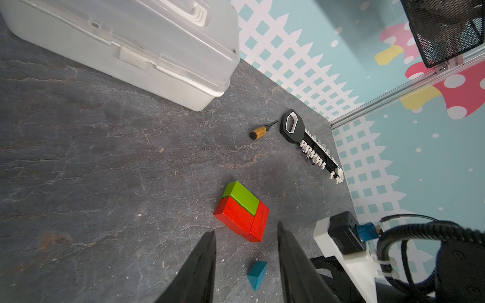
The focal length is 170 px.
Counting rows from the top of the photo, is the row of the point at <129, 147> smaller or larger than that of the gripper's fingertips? The row number is smaller for the point at <129, 147>.
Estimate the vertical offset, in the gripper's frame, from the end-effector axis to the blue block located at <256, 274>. Move the gripper 0.213 metres down.
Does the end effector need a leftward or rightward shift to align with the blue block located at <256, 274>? The answer is right.
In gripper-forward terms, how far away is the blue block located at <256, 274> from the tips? Estimated 0.098 metres.
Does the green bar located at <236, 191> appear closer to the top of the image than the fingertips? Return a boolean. True.
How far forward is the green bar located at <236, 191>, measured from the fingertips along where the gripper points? Around 0.165 metres to go.
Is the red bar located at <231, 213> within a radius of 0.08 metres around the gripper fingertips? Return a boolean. false
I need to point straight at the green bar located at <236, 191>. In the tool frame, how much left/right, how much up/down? It's 0.014 metres left and 0.106 metres down.
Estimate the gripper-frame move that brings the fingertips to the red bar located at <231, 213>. It's 0.021 metres left, 0.122 metres down and 0.133 metres forward.
